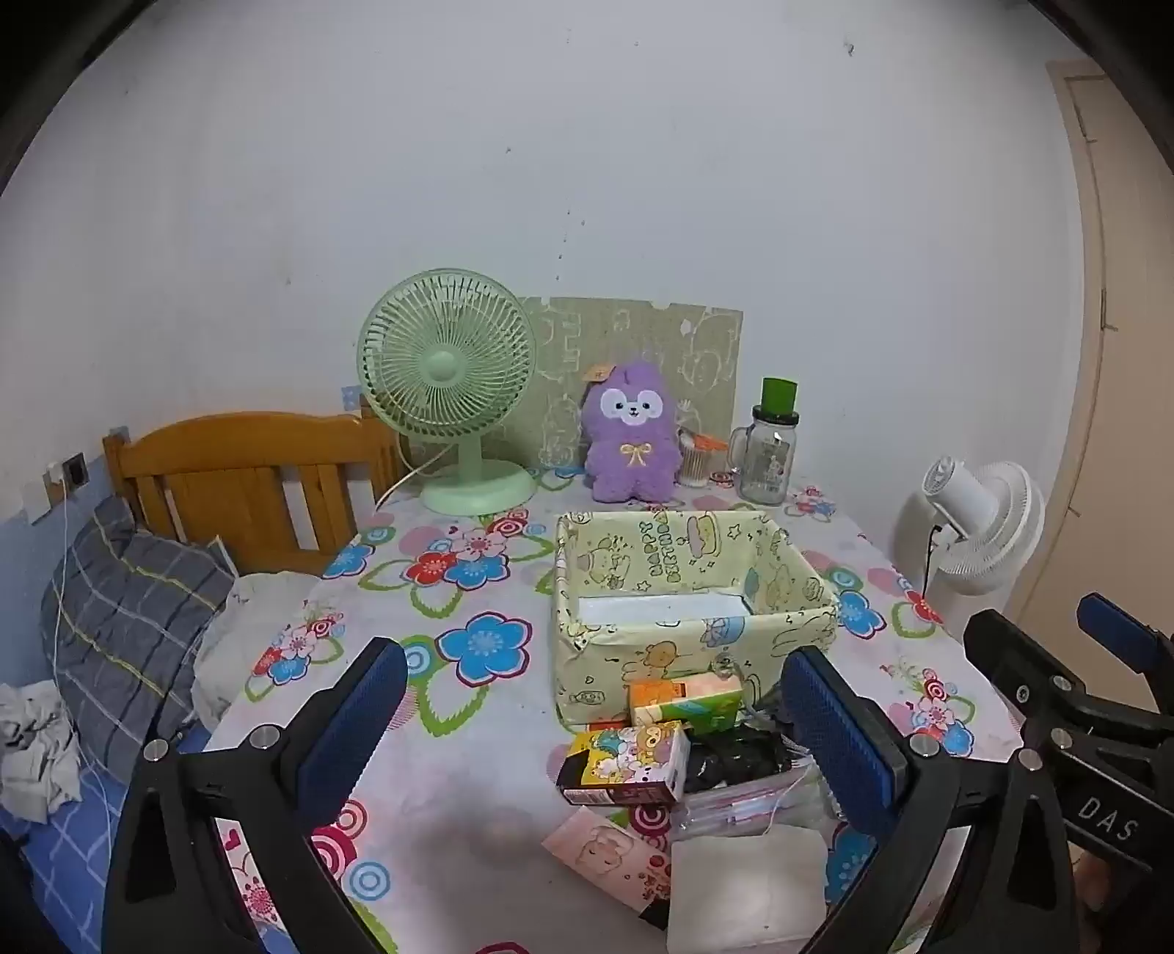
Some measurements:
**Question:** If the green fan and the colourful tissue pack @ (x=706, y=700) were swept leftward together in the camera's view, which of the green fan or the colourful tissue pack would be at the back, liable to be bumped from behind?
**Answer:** the colourful tissue pack

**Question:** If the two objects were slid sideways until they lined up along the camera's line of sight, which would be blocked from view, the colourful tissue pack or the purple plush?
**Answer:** the purple plush

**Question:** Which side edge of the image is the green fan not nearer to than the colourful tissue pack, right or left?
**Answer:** right

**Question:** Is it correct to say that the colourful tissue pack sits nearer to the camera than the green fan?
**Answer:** yes

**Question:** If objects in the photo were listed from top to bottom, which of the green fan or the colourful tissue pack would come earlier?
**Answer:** the green fan

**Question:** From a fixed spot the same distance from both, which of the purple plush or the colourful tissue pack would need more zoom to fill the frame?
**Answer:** the colourful tissue pack

